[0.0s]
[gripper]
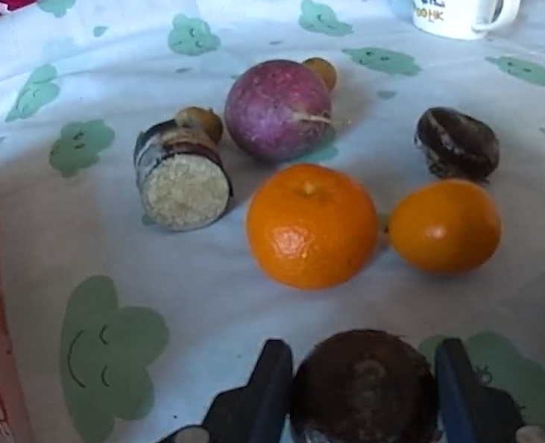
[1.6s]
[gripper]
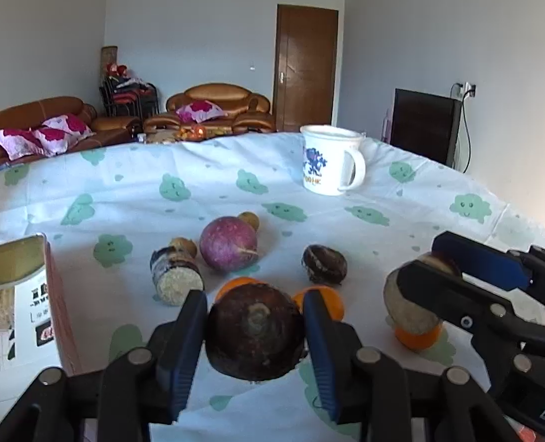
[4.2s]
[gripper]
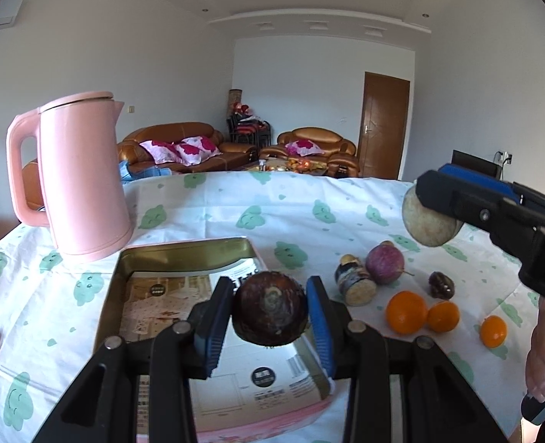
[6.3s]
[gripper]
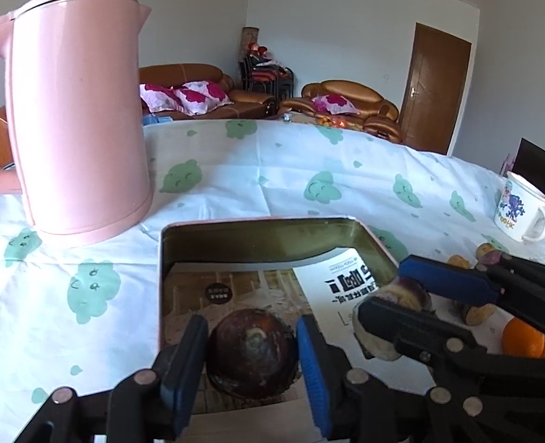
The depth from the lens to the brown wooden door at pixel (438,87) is 130.9 in.
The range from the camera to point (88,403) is 2.2 in.
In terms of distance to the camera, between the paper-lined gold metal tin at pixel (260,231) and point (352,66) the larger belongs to point (352,66).
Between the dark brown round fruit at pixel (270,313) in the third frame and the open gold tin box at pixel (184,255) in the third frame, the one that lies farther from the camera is the open gold tin box.
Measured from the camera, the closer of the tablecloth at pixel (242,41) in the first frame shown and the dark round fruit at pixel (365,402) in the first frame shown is the dark round fruit.
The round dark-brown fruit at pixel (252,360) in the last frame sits 3.9 in from the camera.
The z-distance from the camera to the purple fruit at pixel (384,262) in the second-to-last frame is 9.9 in.
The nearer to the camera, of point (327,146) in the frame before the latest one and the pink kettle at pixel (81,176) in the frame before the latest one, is the pink kettle at pixel (81,176) in the frame before the latest one.
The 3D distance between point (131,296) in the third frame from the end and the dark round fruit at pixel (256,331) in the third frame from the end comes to 6.8 in.
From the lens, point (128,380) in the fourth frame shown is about 2.6 in away.
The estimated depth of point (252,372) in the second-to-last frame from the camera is 6.1 in.
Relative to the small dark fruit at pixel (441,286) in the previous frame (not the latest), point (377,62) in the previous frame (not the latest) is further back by 119.2 in.
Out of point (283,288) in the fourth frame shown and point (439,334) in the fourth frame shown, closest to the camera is point (439,334) in the fourth frame shown.
